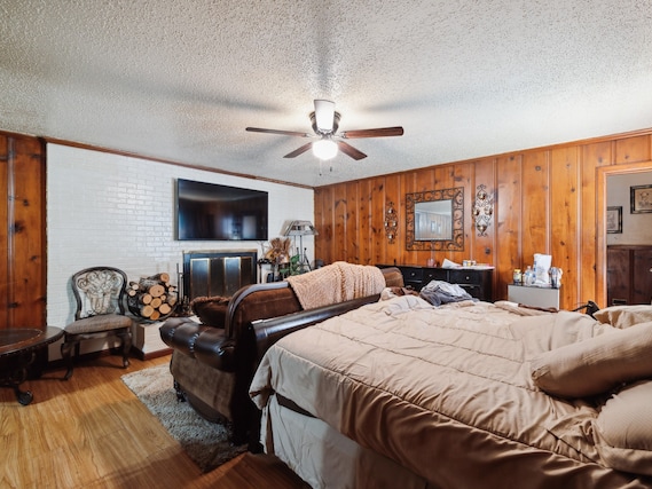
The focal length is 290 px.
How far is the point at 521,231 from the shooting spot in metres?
3.69

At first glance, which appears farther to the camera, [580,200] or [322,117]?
[580,200]

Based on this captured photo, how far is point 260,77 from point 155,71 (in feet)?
2.32

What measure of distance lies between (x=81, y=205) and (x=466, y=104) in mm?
4286

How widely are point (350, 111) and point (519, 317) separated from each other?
2.11 meters

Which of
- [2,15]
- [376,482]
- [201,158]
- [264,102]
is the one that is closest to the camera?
[376,482]

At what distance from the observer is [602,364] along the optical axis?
0.91 meters

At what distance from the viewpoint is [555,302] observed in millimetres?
3199

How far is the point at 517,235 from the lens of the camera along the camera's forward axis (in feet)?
12.2

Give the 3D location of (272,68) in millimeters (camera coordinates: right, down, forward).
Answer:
(-357, -1183, 1975)

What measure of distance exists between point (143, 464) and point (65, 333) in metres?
1.91

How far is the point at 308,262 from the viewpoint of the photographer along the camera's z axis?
6058mm

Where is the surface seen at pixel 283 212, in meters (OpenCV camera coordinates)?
(-0.81, -0.62, 5.72)

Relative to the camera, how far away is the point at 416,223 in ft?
15.3

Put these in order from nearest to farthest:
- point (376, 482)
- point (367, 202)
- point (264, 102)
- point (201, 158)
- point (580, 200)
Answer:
point (376, 482)
point (264, 102)
point (580, 200)
point (201, 158)
point (367, 202)

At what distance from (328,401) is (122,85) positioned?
2.59 m

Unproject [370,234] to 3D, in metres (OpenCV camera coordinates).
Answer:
(0.82, -0.19, 5.26)

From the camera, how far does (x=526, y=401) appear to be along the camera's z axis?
0.96 meters

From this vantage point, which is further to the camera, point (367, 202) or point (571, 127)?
point (367, 202)

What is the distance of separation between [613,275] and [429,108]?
14.2ft

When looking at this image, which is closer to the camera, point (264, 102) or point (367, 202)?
point (264, 102)

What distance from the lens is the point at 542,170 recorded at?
139 inches

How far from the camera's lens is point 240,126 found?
118 inches
